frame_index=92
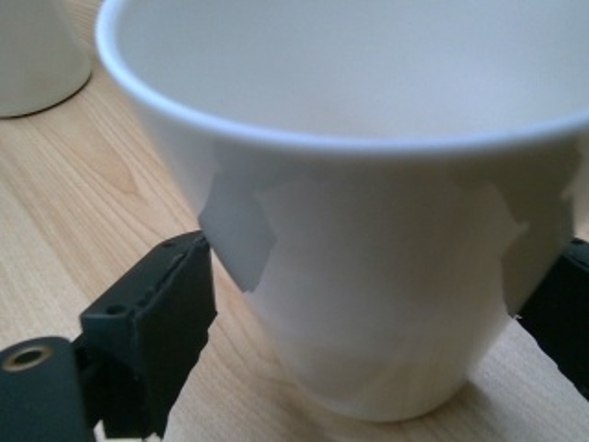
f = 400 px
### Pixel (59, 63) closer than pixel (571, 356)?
no

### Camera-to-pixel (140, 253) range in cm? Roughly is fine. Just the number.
16

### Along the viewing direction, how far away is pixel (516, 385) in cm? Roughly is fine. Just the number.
11

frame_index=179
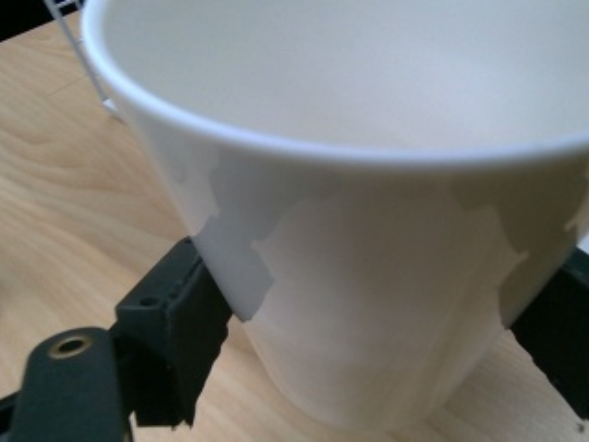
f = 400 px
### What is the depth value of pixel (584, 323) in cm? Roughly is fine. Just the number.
7

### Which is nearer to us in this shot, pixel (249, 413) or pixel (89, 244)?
pixel (249, 413)

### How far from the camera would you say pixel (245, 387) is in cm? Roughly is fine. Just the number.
20

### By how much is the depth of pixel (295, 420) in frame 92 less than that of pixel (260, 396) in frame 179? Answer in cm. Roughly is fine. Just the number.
8

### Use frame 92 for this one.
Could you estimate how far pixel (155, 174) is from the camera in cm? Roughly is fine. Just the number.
19

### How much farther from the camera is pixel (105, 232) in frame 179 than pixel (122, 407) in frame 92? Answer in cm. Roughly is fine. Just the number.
21

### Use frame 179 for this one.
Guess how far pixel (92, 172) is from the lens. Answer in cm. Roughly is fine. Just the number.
31

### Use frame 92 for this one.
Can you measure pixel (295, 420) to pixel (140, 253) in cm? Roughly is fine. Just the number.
9

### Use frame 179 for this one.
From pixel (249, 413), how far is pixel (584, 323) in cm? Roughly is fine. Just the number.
16

